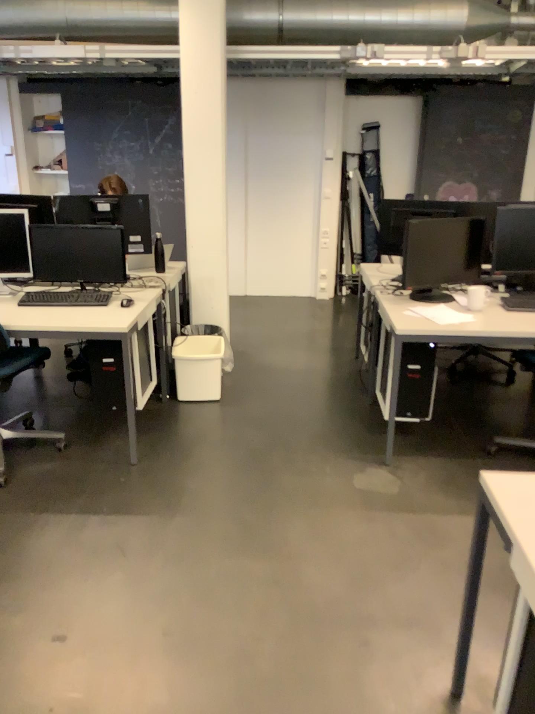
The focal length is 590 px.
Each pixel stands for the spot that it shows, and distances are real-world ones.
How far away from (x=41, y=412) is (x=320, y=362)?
78.0 inches

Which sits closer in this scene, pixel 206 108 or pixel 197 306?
pixel 206 108

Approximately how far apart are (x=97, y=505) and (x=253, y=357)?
210 cm

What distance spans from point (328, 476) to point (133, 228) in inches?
76.8

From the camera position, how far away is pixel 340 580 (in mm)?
2195

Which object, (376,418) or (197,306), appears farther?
(197,306)

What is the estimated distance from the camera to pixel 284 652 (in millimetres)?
1875

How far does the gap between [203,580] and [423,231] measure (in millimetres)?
2083

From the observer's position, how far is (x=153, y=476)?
2.87 m

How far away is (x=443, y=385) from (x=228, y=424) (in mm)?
1442

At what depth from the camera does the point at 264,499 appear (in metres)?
2.70

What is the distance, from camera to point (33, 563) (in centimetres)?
226

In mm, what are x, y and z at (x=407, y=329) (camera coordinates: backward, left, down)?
(-2805, -668, -95)

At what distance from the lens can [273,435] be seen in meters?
3.30

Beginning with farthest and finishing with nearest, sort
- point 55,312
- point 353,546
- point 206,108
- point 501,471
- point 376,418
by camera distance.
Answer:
1. point 206,108
2. point 376,418
3. point 55,312
4. point 353,546
5. point 501,471

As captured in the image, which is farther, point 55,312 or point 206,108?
point 206,108

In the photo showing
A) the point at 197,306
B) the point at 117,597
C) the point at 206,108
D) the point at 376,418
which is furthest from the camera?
the point at 197,306

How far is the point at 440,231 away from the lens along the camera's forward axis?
3201mm

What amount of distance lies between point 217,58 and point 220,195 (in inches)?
34.4

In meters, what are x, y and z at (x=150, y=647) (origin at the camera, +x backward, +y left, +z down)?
(-1.89, 0.37, 0.95)

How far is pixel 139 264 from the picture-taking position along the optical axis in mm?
4133

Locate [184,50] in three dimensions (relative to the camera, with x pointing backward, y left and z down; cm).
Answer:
(-379, 53, -192)

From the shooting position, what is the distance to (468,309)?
3047mm
